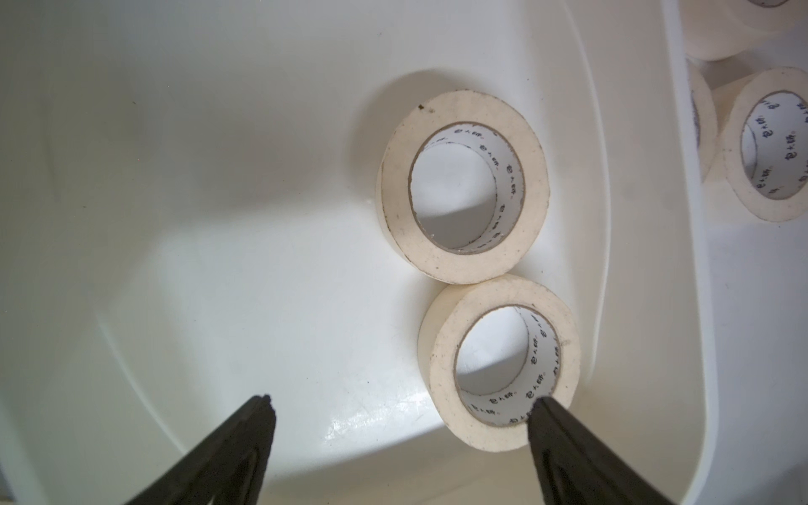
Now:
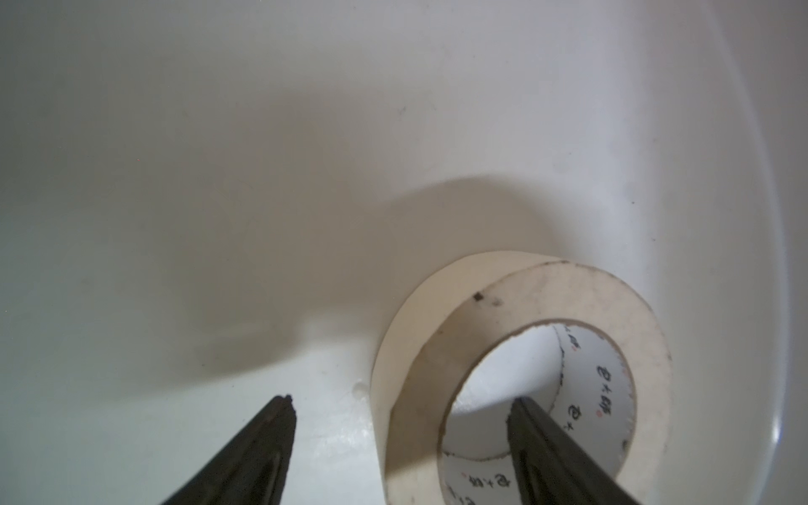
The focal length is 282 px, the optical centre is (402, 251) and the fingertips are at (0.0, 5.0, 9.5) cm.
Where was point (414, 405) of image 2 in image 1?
[394, 164]
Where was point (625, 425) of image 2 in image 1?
[521, 191]
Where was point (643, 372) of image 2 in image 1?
[525, 155]
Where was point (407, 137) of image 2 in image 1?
[383, 50]
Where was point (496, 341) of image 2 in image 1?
[433, 133]
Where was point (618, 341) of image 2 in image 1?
[506, 136]
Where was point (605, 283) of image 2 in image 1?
[492, 101]
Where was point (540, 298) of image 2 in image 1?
[455, 109]
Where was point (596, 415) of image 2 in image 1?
[510, 199]
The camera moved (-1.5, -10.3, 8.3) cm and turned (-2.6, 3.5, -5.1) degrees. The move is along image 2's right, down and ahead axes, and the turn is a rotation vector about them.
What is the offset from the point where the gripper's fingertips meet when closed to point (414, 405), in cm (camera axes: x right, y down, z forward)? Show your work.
Same point in image 1: (394, 164)
Lens distortion: small, but non-square pixels can throw off triangulation
Estimated depth ~ 8.7 cm
Right of the camera ~ 0.4 cm
Down from the camera ~ 4.4 cm
From the fingertips = (right, down, depth) - fingertips = (0.4, 4.4, 8.7) - (0.0, 5.0, 9.5) = (0.4, -0.6, -0.8) cm
If I closed now, would that point be between the fingertips? yes
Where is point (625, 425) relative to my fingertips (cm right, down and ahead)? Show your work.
Same point in image 1: (521, 191)
Lens distortion: small
Without the rotation = (521, 191) rotated by (2.6, -3.5, 5.1) degrees = (508, 189)
Parallax in y = 189 - 425 = -236 px
Pixels from centre = 189 - 251 = -62 px
Depth = (focal length * move down - pixels from centre * move ahead) / parallax = (282 * (-10.3) - (-62) * 8.3) / (-236) = (-2904.6 - (-514.6)) / (-236) = -2390 / (-236) = 10.1 cm
Right of the camera ~ 8.0 cm
Down from the camera ~ 5.8 cm
From the fingertips = (right, down, depth) - fingertips = (8.0, 5.8, 10.1) - (0.0, 5.0, 9.5) = (8.0, 0.8, 0.6) cm
If I closed now, would that point be between the fingertips? no
